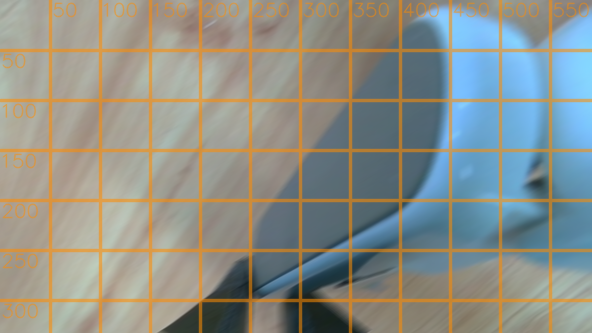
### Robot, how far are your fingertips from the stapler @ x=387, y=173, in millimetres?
100mm

